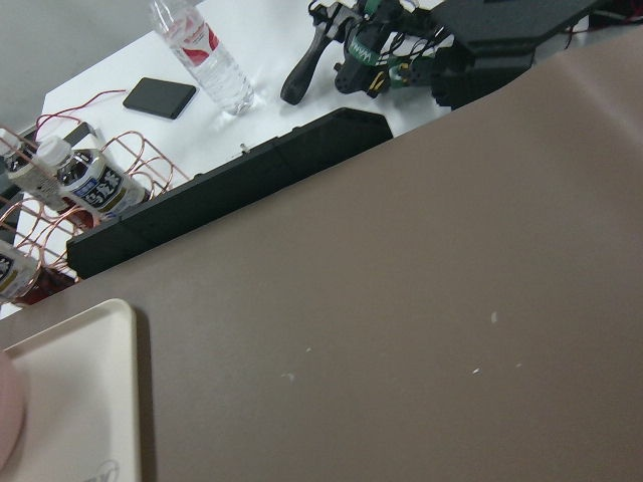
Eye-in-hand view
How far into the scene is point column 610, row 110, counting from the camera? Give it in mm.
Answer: ~376 mm.
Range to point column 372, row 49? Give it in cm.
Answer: ~53.3 cm.
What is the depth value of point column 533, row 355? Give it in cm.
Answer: ~31.3 cm.
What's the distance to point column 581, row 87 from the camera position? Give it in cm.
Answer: ~39.9 cm.
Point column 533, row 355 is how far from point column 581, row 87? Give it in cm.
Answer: ~24.0 cm.
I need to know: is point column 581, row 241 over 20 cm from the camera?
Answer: Yes.
